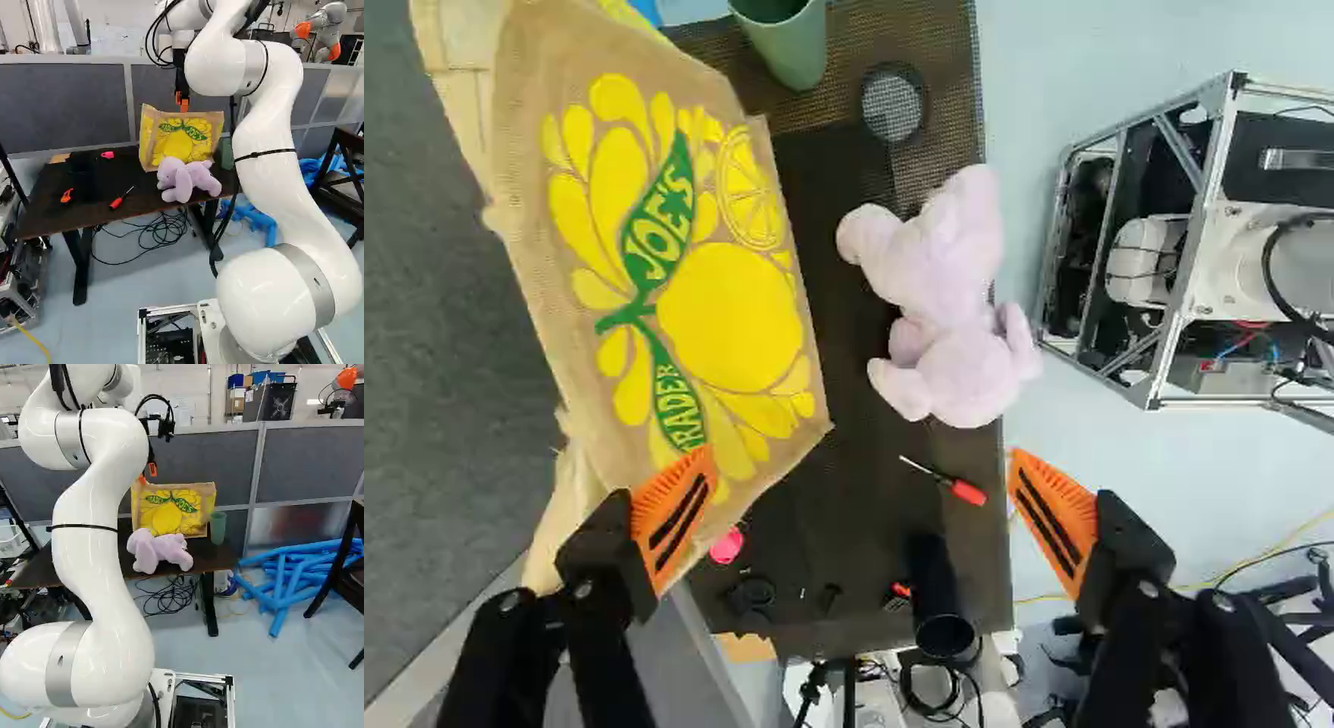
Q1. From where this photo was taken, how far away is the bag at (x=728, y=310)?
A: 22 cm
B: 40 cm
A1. B

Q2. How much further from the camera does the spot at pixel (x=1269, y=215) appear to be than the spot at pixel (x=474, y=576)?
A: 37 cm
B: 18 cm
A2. B

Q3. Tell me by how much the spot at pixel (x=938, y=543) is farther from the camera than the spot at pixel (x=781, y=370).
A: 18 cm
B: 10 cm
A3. A

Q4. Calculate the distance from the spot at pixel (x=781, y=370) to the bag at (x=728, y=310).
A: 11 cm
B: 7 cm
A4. A

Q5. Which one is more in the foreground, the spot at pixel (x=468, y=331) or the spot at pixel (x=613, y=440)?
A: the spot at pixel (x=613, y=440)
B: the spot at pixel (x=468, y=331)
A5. A

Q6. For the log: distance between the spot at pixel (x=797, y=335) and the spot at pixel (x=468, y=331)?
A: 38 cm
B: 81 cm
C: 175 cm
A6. A

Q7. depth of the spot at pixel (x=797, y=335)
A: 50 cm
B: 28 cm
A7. A

